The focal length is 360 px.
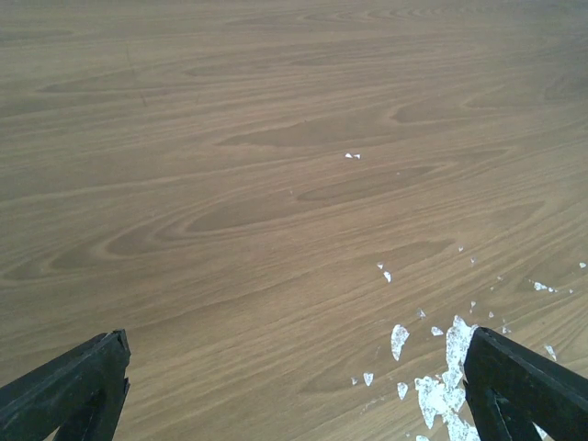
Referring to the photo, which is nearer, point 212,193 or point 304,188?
point 212,193

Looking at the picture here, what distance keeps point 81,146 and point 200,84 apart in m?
0.125

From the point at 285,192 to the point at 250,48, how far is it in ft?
0.601

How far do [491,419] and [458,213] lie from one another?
0.300 meters

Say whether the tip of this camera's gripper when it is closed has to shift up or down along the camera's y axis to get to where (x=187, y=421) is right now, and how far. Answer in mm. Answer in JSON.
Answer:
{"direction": "down", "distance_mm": 90}

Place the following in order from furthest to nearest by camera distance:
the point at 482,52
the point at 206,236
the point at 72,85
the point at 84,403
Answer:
the point at 482,52 → the point at 72,85 → the point at 206,236 → the point at 84,403

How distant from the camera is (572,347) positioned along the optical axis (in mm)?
313

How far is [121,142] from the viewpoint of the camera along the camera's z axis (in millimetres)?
303

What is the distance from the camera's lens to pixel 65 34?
341 mm

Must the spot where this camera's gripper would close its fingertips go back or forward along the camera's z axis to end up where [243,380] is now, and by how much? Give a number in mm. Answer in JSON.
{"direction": "forward", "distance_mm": 148}

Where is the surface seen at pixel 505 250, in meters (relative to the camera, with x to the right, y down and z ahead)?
(0.205, 0.025, 0.345)

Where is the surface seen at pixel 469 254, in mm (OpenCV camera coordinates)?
(165, 28, 333)

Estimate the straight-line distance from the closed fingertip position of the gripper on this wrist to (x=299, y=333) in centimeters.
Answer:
17.7

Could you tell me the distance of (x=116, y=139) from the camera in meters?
0.303

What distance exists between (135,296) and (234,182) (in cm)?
12.1

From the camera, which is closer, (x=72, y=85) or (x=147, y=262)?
(x=147, y=262)

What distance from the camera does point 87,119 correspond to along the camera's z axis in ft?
1.001

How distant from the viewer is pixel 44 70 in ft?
1.044

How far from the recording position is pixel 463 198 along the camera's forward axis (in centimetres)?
36.2

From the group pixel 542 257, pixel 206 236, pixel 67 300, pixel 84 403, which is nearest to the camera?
pixel 84 403

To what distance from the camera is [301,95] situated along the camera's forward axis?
1.231 ft

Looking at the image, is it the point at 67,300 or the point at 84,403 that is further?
the point at 67,300

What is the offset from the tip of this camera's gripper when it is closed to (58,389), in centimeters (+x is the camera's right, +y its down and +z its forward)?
(-4.5, -0.3, -2.8)

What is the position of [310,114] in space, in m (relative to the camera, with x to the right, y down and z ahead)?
(0.019, -0.112, 0.366)

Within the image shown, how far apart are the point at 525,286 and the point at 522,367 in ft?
1.027

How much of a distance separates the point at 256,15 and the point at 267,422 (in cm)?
41.6

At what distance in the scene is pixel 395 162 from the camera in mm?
363
